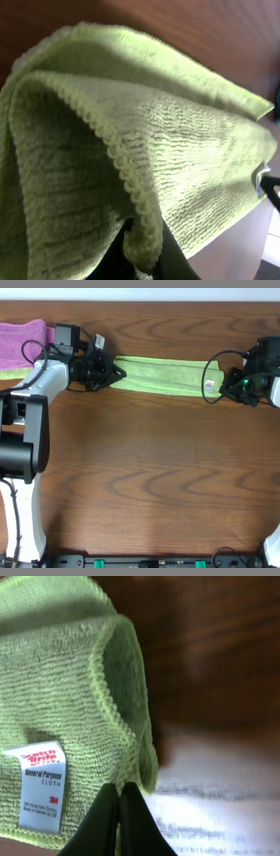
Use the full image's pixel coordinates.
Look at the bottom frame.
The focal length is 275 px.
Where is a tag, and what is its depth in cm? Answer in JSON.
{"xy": [40, 784], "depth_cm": 13.8}
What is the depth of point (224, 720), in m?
0.110
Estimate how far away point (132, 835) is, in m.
0.062
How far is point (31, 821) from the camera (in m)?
0.141
